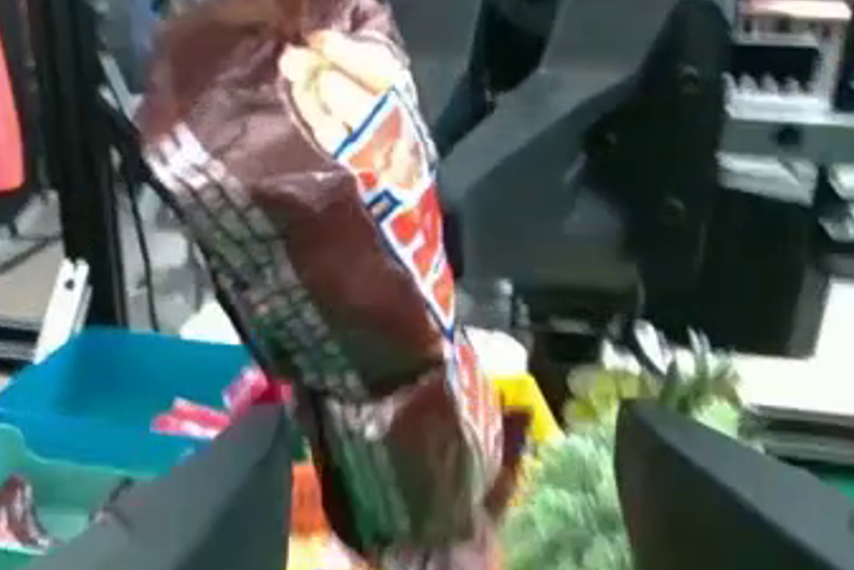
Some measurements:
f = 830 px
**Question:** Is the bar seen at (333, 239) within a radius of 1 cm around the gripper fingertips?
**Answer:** No

